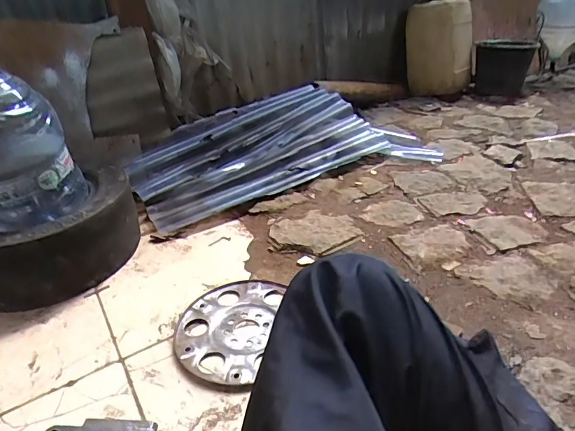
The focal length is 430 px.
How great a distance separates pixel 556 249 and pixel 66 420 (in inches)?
39.89

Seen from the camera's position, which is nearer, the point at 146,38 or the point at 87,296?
the point at 87,296

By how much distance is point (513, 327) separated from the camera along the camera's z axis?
2.541 ft

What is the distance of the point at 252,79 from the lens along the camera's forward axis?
5.284 ft

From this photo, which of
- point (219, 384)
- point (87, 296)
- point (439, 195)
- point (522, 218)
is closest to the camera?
point (219, 384)

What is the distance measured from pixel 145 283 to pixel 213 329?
0.815 feet

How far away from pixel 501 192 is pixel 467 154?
0.23m

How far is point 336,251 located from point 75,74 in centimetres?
83.0

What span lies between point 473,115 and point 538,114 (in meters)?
0.22

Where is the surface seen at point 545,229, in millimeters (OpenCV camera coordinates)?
(612, 32, 1016)

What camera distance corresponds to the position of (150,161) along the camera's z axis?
127.5cm

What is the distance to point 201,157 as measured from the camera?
52.43 inches

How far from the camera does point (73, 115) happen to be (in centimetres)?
117.7

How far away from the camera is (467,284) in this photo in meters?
0.89

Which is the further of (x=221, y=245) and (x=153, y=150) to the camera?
(x=153, y=150)

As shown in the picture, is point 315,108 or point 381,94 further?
point 381,94

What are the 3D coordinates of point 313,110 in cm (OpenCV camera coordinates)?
(8.4, -34.5, 141.3)

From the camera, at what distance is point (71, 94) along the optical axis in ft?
3.78

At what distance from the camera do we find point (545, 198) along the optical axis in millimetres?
1118

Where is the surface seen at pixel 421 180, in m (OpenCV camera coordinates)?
(0.394, -0.102, 1.258)

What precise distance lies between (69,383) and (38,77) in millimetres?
792

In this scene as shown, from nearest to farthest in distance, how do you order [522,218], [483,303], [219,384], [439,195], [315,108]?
1. [219,384]
2. [483,303]
3. [522,218]
4. [439,195]
5. [315,108]

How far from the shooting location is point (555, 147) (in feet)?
4.47
